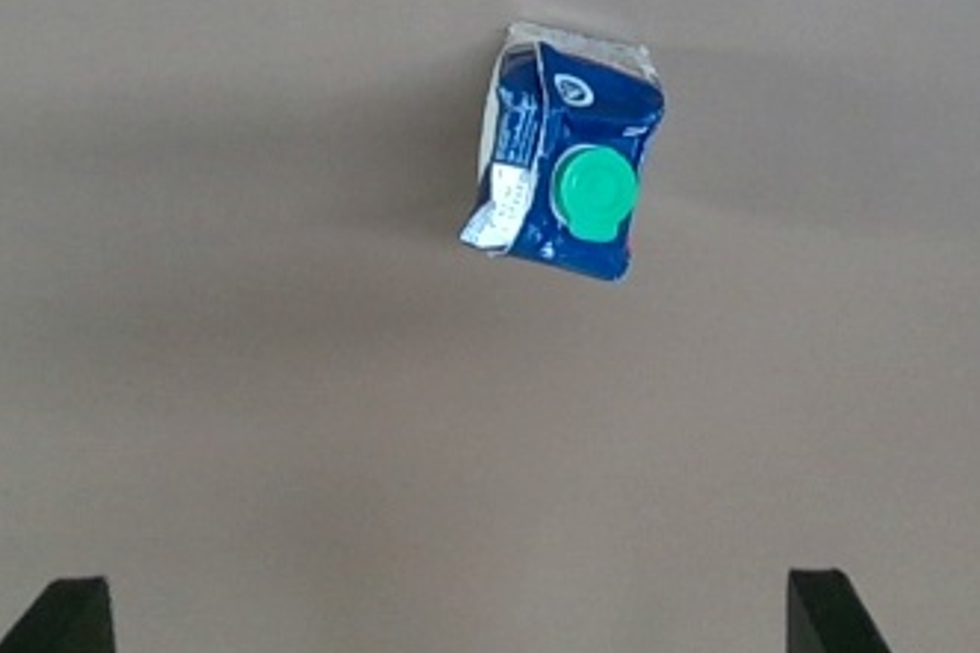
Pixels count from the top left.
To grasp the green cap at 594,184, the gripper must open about 3.2 cm.
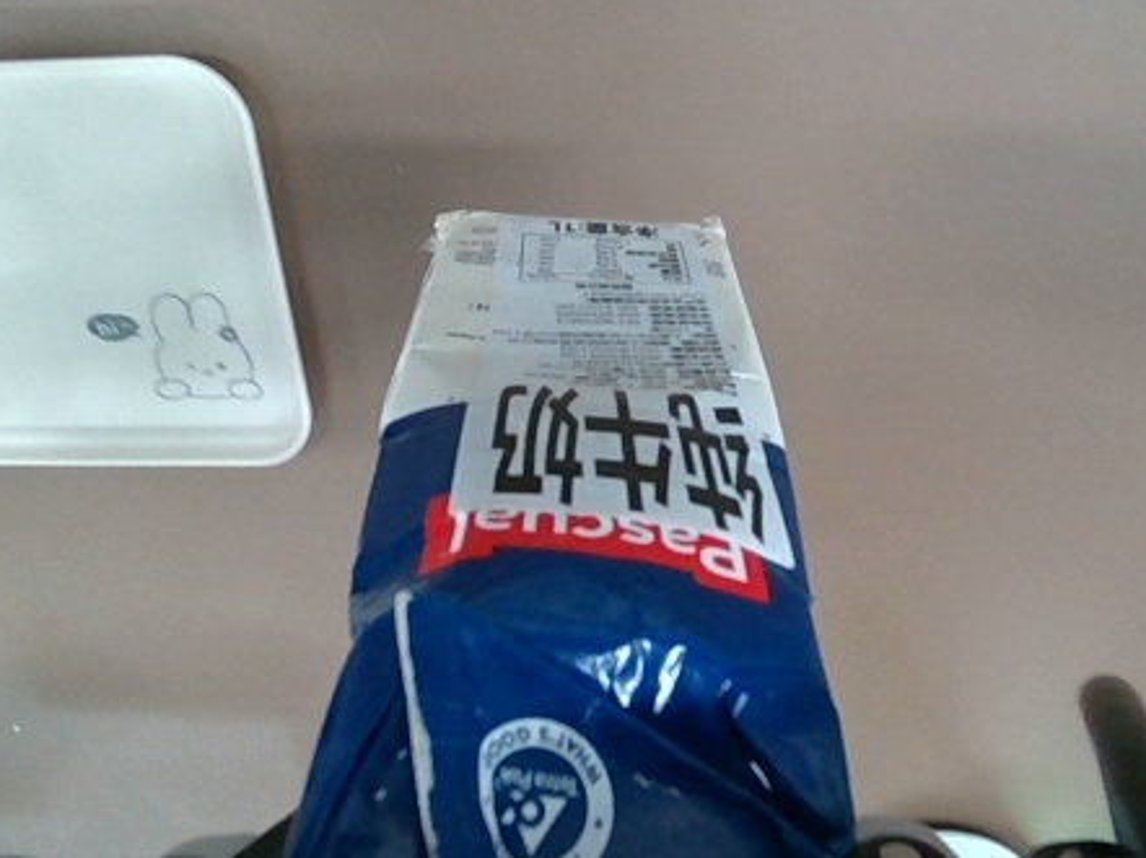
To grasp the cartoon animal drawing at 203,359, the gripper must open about 4.8 cm.
